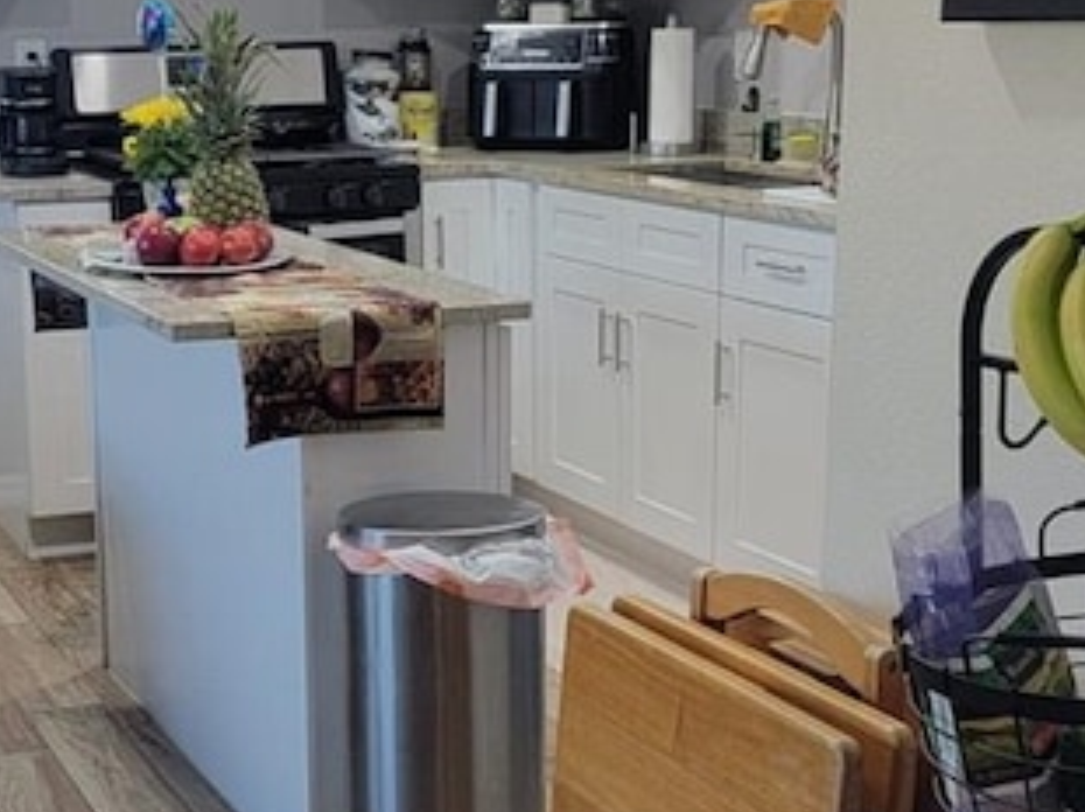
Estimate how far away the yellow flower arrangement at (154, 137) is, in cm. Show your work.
Opposite edges: (166, 92), (166, 183)
Real size: about 16.1 cm
Size in pixels = 183 - 92 = 91 px
Focal length: about 1890 px
Depth = focal length * real size / size in pixels = 1890 * 16.1 / 91 = 334.4 cm
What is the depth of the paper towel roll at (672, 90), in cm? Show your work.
Opposite edges: (672, 23), (671, 158)
Real size: about 35.3 cm
Size in pixels = sqrt((672 - 671)^2 + (158 - 23)^2) = 135 px
Depth = focal length * real size / size in pixels = 1890 * 35.3 / 135 = 494.2 cm
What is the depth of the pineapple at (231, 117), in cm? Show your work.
Opposite edges: (222, 9), (228, 226)
Real size: about 37.0 cm
Size in pixels = sqrt((228 - 222)^2 + (226 - 9)^2) = 217 px
Depth = focal length * real size / size in pixels = 1890 * 37.0 / 217 = 322.3 cm
